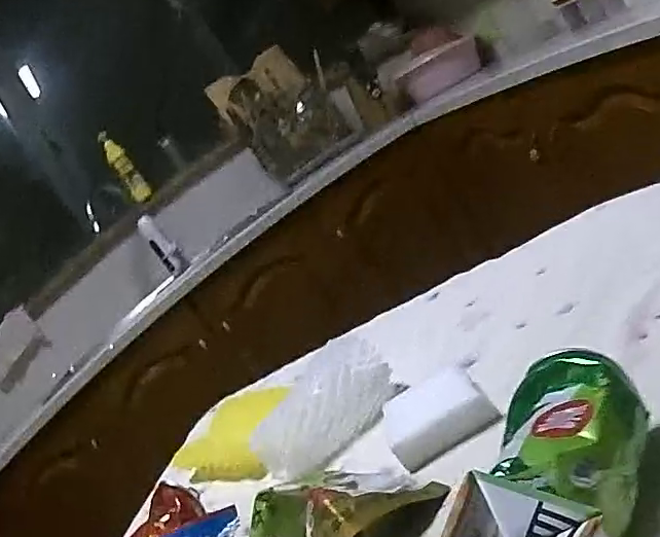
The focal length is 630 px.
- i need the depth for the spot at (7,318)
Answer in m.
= 1.80
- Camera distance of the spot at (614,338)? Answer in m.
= 0.33
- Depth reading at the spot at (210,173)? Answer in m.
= 1.98
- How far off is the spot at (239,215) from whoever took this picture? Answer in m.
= 1.98
